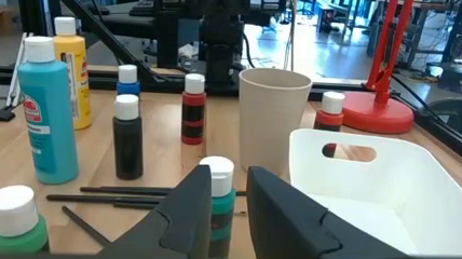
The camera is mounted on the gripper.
Listing the blue bottle located at column 42, row 72 and the black bottle located at column 125, row 120 by position from left to right, someone accidentally reversed the order. Which ended up last, the black bottle located at column 125, row 120 or the blue bottle located at column 42, row 72? the blue bottle
Which is nearer to bumping into the top border of the picture: the white cap located at column 13, row 212 or the black bottle located at column 125, row 120? the black bottle
With x increasing rightward in the image, would sorting the list [the white cap located at column 13, row 212, the black bottle located at column 125, row 120] by descending x leave it unchanged? no
If you widened the canvas to add room next to the beige cup located at column 274, row 89 on the side away from the blue bottle located at column 42, row 72, which edge would you extend, left or right? right
Which vertical edge of the picture, right or left, is nearest to the white cap located at column 13, row 212? left
